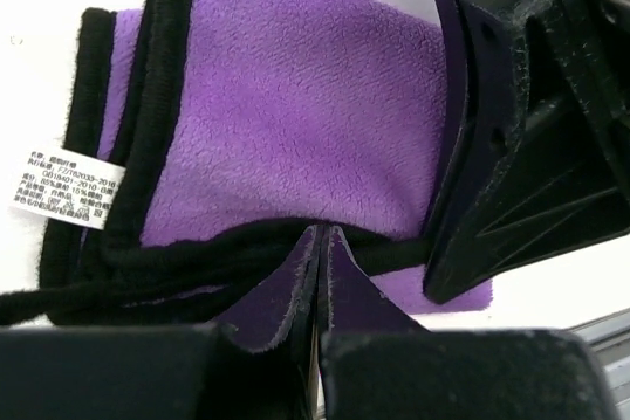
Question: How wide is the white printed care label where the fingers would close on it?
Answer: I'd estimate 0.8 inches.

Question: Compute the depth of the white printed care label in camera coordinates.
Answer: Roughly 5.3 inches.

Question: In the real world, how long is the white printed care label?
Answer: I'd put the white printed care label at 1.1 inches.

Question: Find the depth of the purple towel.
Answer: Estimated at 5.7 inches.

